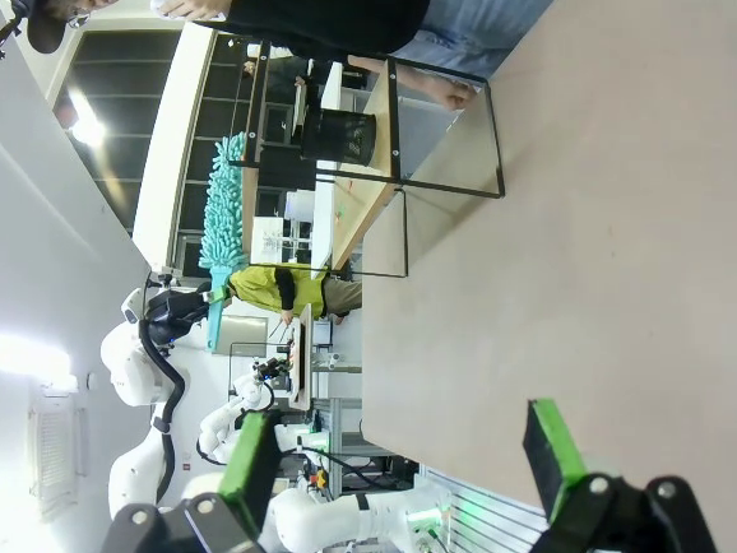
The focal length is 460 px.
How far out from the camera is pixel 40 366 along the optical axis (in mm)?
2392

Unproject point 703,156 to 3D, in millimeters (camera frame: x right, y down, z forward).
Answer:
(259, -96, 280)

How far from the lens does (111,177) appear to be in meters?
4.854

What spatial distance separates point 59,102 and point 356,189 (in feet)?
19.655

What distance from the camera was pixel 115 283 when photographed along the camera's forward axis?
12.713ft

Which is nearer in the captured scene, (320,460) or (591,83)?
(591,83)

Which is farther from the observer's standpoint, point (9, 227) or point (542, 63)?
point (9, 227)

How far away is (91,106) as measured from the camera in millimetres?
4768

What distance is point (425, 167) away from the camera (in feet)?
2.924

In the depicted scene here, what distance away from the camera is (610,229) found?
15.45 inches

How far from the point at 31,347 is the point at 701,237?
10.318 feet

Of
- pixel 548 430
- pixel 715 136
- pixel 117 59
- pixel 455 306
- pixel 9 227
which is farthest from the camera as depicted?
pixel 117 59

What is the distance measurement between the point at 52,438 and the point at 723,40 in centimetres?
353.7

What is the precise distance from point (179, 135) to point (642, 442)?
18.648 feet

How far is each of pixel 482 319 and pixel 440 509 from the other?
59.5 cm

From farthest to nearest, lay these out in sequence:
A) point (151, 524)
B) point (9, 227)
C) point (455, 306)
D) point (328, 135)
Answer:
point (9, 227) → point (455, 306) → point (328, 135) → point (151, 524)

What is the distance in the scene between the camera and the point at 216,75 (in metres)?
5.205

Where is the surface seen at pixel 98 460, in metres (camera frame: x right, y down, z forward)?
(-2.316, 1.551, 3.212)

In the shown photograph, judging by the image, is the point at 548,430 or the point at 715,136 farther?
the point at 715,136

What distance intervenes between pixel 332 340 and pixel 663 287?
16.978 feet

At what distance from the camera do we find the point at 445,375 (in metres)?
0.742

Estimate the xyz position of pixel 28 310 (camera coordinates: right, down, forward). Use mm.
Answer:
(-2111, 190, 2284)

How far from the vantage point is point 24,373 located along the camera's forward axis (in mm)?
2184
